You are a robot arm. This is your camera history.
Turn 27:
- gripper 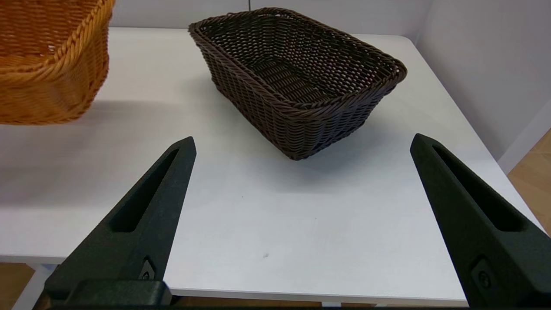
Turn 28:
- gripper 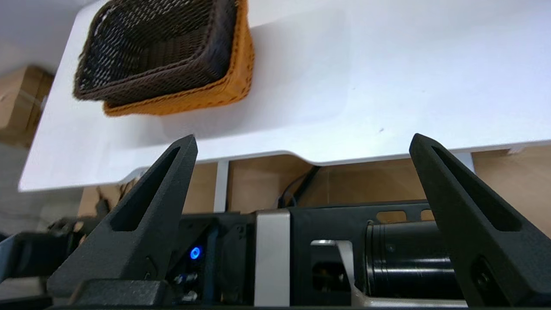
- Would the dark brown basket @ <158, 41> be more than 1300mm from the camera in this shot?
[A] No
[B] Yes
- A
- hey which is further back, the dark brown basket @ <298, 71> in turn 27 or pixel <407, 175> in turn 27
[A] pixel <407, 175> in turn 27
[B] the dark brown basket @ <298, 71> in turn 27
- B
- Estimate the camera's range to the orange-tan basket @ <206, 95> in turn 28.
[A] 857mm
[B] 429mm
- B
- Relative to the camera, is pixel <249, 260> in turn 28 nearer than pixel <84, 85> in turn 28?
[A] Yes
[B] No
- A
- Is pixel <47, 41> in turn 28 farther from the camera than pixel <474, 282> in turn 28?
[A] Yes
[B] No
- A
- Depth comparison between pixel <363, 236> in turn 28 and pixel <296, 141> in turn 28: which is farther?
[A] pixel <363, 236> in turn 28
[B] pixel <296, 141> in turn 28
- B
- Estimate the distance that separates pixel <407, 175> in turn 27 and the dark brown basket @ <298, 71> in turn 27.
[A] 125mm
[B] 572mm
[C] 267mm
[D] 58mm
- C
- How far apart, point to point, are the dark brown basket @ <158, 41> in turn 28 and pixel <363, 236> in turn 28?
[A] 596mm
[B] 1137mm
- A
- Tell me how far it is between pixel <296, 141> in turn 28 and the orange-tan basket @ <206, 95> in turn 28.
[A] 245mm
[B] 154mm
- B
